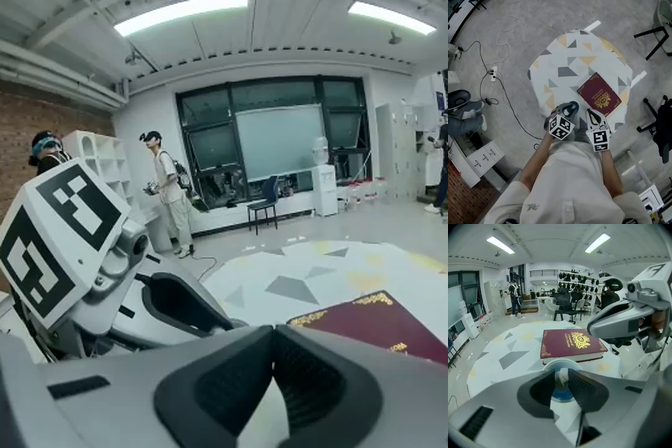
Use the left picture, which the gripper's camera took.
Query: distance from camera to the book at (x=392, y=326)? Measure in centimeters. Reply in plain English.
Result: The distance between the lens and the book at (x=392, y=326) is 13.4 centimeters.
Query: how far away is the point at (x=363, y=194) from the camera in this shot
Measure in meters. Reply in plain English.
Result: Relative to the camera, the point at (x=363, y=194) sits at a depth of 2.666 meters.
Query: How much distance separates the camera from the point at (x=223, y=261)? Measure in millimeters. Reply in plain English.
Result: Seen from the camera, the point at (x=223, y=261) lies at a depth of 2218 millimeters.
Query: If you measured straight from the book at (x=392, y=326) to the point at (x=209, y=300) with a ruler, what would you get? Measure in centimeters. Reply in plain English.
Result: The segment joining the book at (x=392, y=326) and the point at (x=209, y=300) has a length of 20.6 centimeters.
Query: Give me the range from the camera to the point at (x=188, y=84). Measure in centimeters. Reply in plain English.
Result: The depth of the point at (x=188, y=84) is 289.1 centimeters.
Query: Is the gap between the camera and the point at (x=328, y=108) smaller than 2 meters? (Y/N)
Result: N.
